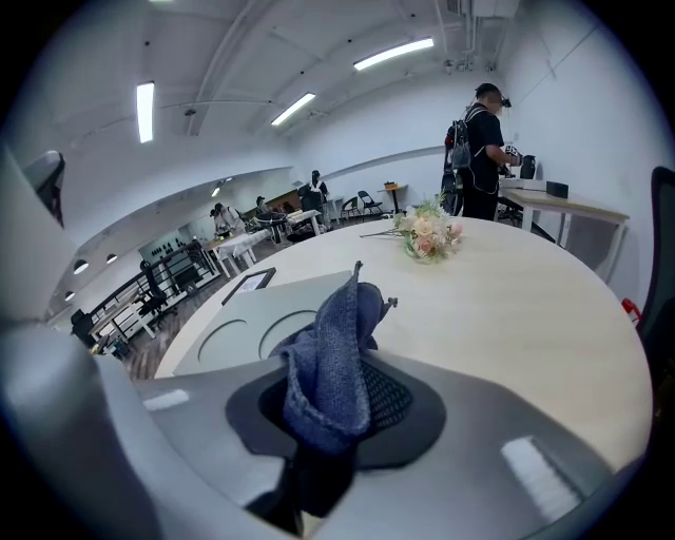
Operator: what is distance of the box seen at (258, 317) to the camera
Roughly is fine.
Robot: Around 21 cm.
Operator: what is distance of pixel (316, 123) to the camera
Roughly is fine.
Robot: Around 346 cm.
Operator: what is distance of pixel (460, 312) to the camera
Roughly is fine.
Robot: Around 18 cm.
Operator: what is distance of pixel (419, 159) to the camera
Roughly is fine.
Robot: Around 299 cm.
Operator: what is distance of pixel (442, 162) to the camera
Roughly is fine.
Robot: Around 276 cm.
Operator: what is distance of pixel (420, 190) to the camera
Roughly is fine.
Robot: Around 336 cm.
